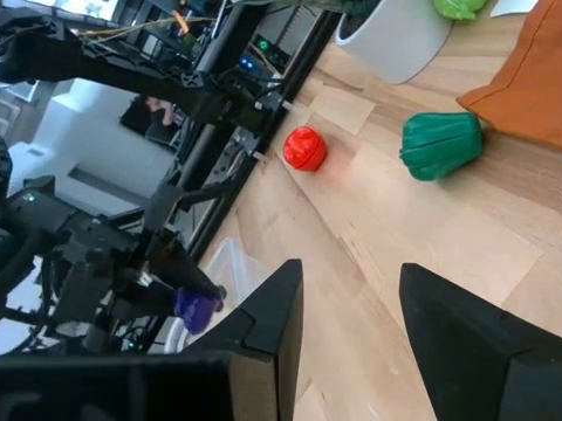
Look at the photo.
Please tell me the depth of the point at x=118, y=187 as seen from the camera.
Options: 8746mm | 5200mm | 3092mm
5200mm

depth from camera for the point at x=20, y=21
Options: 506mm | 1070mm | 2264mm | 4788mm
506mm

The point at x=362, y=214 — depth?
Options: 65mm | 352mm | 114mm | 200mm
352mm

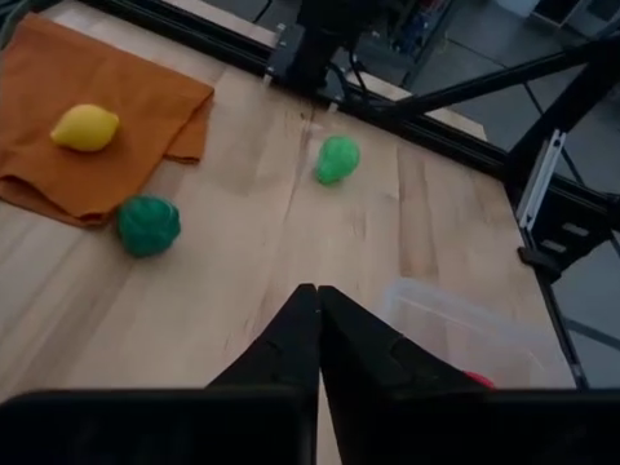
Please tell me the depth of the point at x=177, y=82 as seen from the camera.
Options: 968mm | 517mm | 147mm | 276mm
517mm

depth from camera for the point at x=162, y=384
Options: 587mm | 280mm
280mm

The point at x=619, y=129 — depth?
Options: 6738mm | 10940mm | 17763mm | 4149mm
4149mm

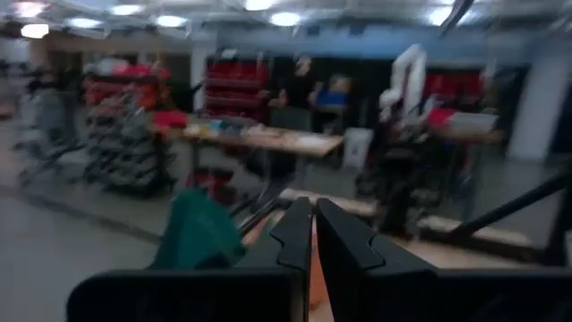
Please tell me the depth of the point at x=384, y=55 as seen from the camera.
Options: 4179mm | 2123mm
4179mm

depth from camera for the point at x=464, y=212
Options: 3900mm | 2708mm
2708mm

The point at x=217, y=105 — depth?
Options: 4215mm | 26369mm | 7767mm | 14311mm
4215mm

